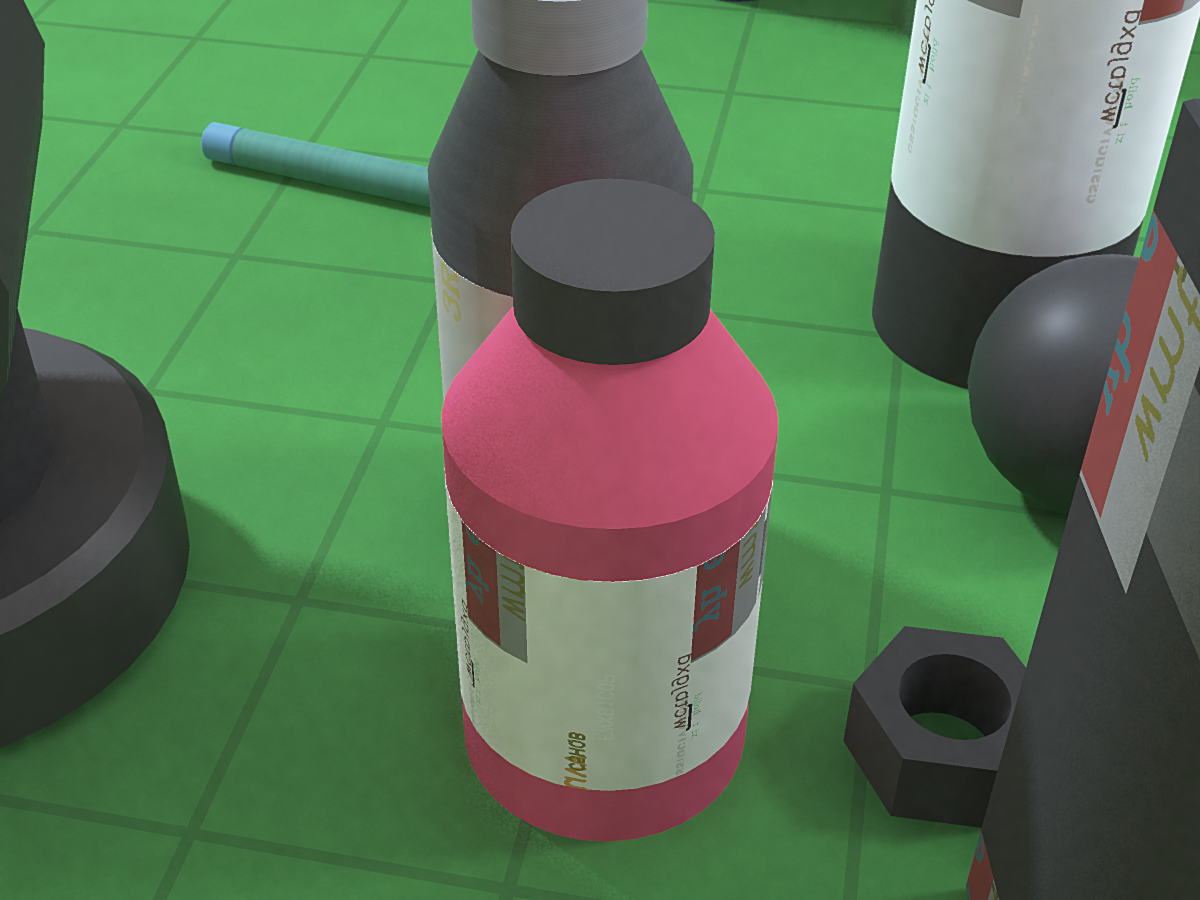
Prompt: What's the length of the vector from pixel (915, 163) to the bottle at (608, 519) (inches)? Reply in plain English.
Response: 6.5 inches or so.

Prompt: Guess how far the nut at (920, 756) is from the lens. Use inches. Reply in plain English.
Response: The depth is 11.0 inches.

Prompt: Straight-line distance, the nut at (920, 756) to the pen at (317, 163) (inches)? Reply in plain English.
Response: Just about 10.0 inches.

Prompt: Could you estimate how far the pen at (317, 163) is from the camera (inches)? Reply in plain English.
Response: 17.6 inches from the camera.

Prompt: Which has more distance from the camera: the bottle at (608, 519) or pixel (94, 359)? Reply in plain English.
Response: It would be pixel (94, 359).

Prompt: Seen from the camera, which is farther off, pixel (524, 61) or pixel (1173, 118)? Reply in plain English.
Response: Pixel (1173, 118) is the farther one.

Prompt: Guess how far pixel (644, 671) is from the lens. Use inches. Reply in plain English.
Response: The camera is 10.1 inches from pixel (644, 671).

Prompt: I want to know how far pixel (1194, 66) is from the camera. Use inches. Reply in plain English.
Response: I'd say 20.2 inches.

